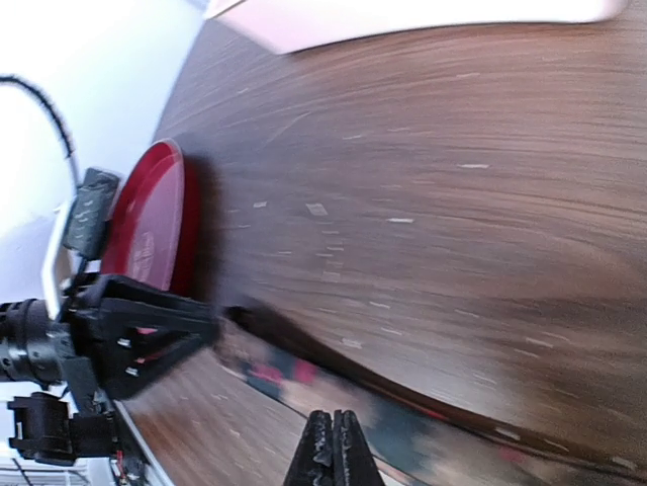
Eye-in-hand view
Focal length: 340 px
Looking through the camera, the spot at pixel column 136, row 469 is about 30.0 centimeters away.
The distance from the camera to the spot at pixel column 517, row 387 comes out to 12.1 centimeters.
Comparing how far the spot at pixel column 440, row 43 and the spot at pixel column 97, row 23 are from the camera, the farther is the spot at pixel column 97, row 23.
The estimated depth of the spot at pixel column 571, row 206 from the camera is 12.2 centimeters.
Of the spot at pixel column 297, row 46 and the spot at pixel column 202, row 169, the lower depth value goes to the spot at pixel column 297, row 46.
